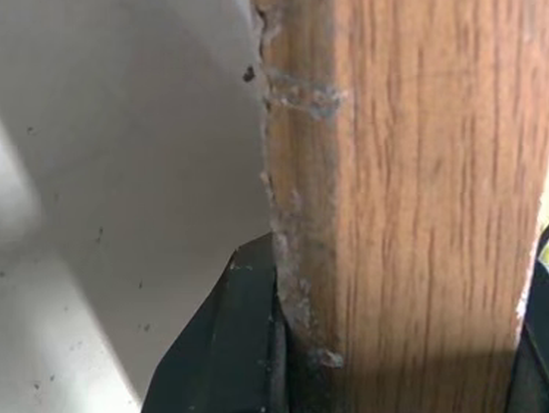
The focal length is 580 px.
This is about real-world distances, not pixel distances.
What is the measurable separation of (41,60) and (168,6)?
34 mm

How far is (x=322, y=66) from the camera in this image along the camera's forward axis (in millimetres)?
52

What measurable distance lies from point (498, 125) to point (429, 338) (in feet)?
0.078

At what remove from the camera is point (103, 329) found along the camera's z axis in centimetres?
11.6

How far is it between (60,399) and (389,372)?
72 millimetres

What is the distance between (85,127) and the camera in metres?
0.118

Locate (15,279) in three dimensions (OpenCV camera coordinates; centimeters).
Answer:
(-4.6, 1.3, 10.6)

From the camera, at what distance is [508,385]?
6.5 cm

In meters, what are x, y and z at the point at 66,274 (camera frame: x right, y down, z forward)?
(-0.039, 0.013, 0.112)

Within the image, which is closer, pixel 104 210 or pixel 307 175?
pixel 307 175

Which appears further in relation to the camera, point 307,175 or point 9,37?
point 9,37

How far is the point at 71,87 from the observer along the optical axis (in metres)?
0.117

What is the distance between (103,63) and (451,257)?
0.091m

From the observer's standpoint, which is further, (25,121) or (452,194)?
(25,121)

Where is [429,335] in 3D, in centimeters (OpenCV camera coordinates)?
(1.7, 1.4, 6.1)

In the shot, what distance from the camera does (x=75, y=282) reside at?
11.3 cm

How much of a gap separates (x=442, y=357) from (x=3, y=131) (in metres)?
0.086

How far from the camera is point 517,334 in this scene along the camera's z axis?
61 millimetres

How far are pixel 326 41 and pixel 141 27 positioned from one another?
0.089 meters

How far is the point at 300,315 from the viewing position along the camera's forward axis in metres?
0.063

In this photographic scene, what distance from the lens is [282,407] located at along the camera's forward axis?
0.067 meters
